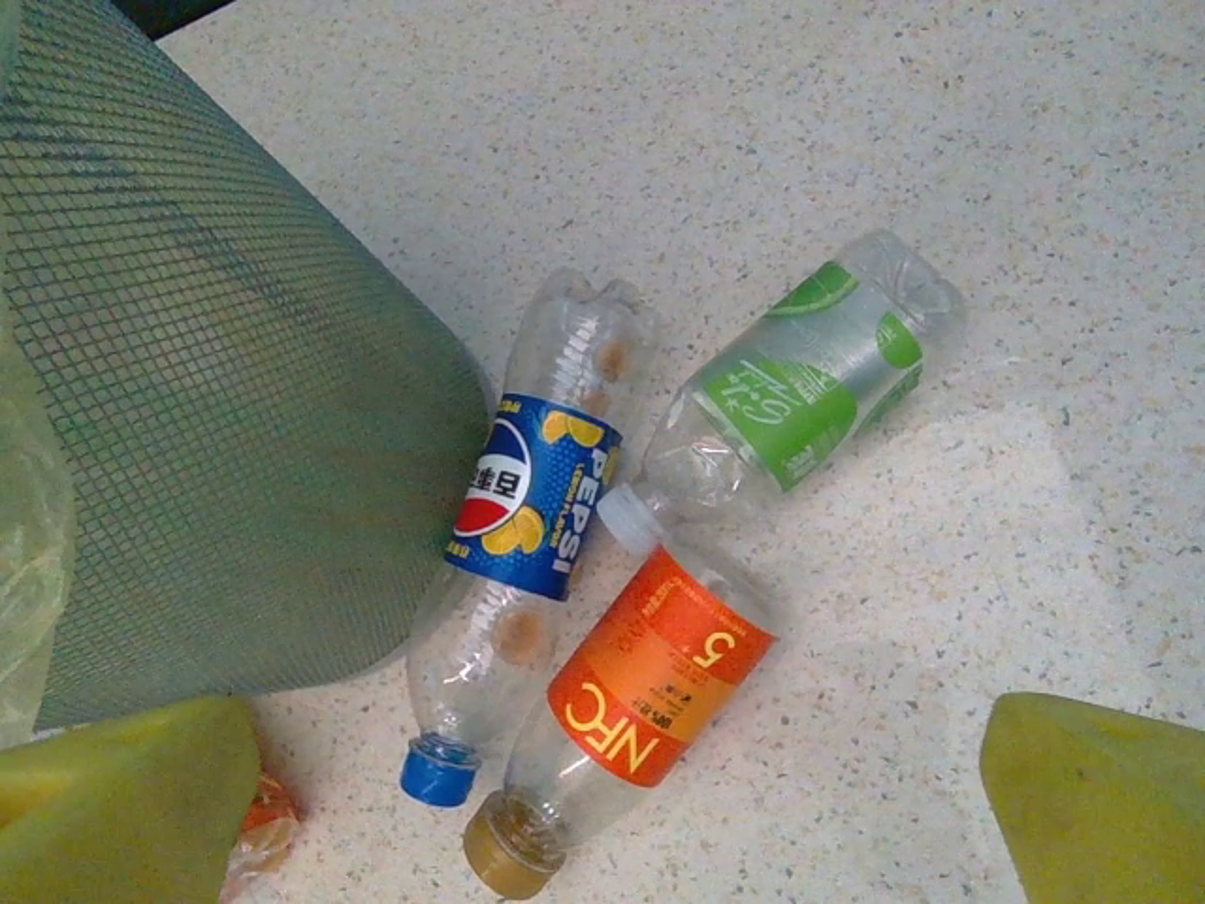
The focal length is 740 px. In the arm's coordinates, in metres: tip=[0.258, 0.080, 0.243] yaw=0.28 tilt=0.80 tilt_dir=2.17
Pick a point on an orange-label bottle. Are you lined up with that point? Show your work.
Orange-label bottle: at (667, 654)
Going straight down, the gripper lands at: (789, 696)
Offset right in the image ≈ -0.036 m
Offset up in the image ≈ 0.016 m
Image right, in the arm's axes = (cos(yaw), sin(yaw)) = (cos(0.28), sin(0.28)) = (0.961, 0.276)
Image up, in the arm's axes = (-sin(yaw), cos(yaw)) = (-0.276, 0.961)
Move = offset right × image right + offset up × image up = -0.036 × (0.961, 0.276) + 0.016 × (-0.276, 0.961) = (-0.039, 0.005) m
New position = tip + move = (0.258, 0.080) + (-0.039, 0.005) = (0.219, 0.085) m
Length of the move = √((-0.039)² + 0.005²) = 0.039 m
Lined up (within 0.02 m)? 0.039 ≥ 0.02, so no
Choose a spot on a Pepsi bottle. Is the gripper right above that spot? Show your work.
Pepsi bottle: at (482, 645)
Going straight down, the gripper lands at: (789, 696)
Offset right in the image ≈ -0.116 m
Offset up in the image ≈ 0.021 m
Image right, in the arm's axes = (cos(yaw), sin(yaw)) = (cos(0.28), sin(0.28)) = (0.961, 0.276)
Image up, in the arm's axes = (-sin(yaw), cos(yaw)) = (-0.276, 0.961)
Move = offset right × image right + offset up × image up = -0.116 × (0.961, 0.276) + 0.021 × (-0.276, 0.961) = (-0.117, -0.012) m
New position = tip + move = (0.258, 0.080) + (-0.117, -0.012) = (0.141, 0.068) m
Length of the move = √((-0.117)² + (-0.012)²) = 0.118 m
Lined up (within 0.02 m)? 0.118 ≥ 0.02, so no
